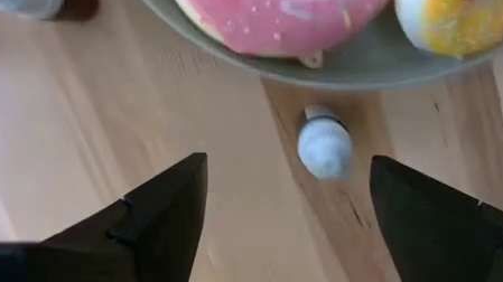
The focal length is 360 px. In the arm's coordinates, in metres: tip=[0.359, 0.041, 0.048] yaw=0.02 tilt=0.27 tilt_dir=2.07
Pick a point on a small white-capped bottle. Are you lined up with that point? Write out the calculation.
Small white-capped bottle: pixel (323, 140)
Spot straight below the gripper: (297, 168)
Offset right in the image ~ 0.008 m
Offset up in the image ~ 0.009 m
Image right, in the arm's axes = (cos(yaw), sin(yaw)) = (cos(0.02), sin(0.02)) = (1.000, 0.020)
Image up, in the arm's axes = (-sin(yaw), cos(yaw)) = (-0.020, 1.000)
Move = offset right * image right + offset up * image up = 0.008 * (1.000, 0.020) + 0.009 * (-0.020, 1.000) = (0.008, 0.009) m
New position = tip + move = (0.359, 0.041) + (0.008, 0.009) = (0.367, 0.050) m
Length of the move = sqrt(0.008**2 + 0.009**2) = 0.012 m
Lined up (within 0.02 m)? 0.012 < 0.02, so yes
